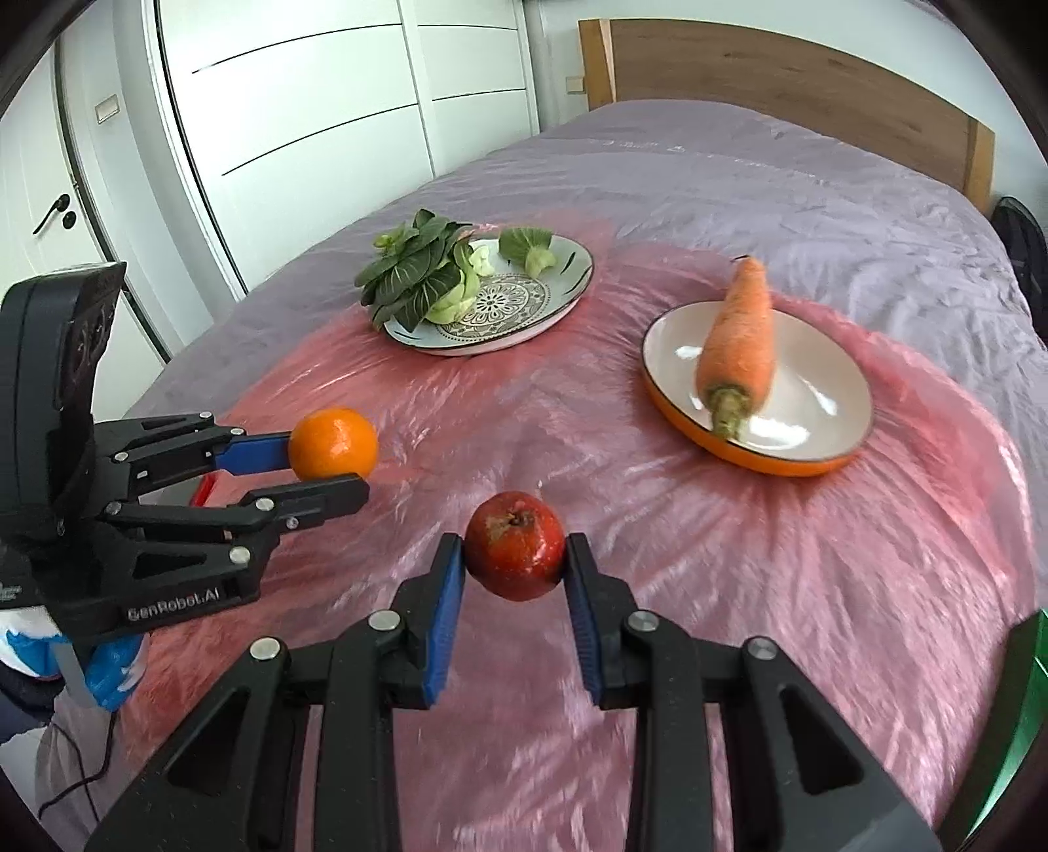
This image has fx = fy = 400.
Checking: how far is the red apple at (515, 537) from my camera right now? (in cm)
10.3
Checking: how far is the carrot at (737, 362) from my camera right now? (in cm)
19.3
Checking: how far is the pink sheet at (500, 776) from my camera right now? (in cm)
11.7
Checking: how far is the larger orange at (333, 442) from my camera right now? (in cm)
15.7
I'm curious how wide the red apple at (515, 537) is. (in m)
0.027
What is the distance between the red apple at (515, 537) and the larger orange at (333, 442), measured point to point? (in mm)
96
